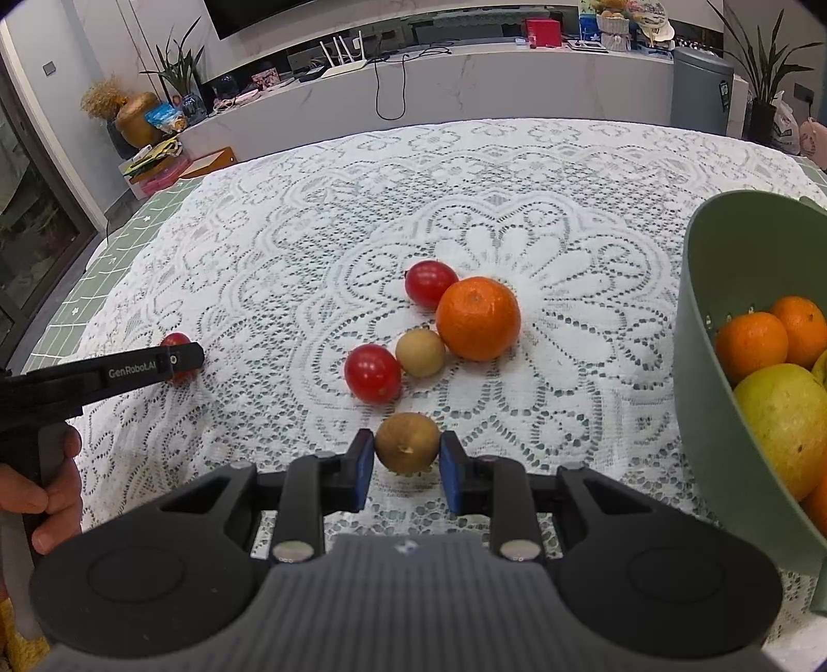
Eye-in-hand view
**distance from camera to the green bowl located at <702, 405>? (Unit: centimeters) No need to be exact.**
Depth: 10cm.

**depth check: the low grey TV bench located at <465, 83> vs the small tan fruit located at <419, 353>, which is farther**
The farther one is the low grey TV bench.

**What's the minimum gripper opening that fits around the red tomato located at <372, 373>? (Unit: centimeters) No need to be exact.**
Probably around 3cm.

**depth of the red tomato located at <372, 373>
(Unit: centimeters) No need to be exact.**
Close to 19cm.

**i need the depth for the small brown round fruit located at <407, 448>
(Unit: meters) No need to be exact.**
0.13m.

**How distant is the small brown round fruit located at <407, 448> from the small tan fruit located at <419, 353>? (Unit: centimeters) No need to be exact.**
I get 7cm.

